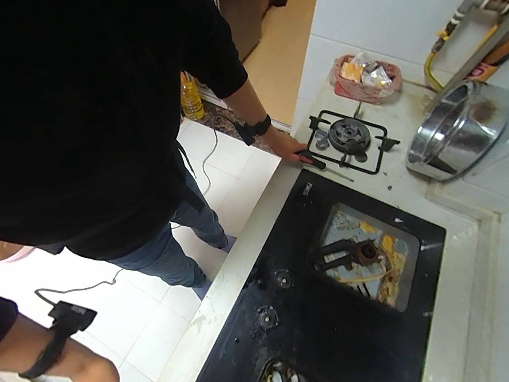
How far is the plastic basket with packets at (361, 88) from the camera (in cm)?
79.9
